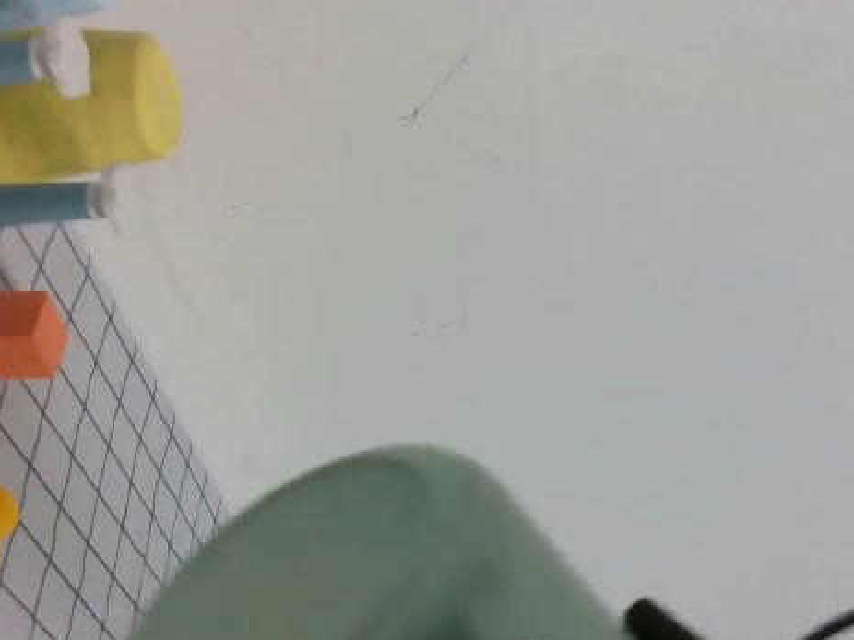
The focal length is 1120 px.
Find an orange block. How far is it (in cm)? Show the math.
Pixel: (19, 329)
Opposite edges: (19, 292), (19, 379)
Size in pixels = 379 - 292 = 87 px
Actual size: about 4.9 cm
Depth = focal length * actual size / size in pixels = 1120 * 4.9 / 87 = 63.1 cm
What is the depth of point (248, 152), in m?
0.722
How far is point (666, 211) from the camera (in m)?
0.741
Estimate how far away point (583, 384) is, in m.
0.864
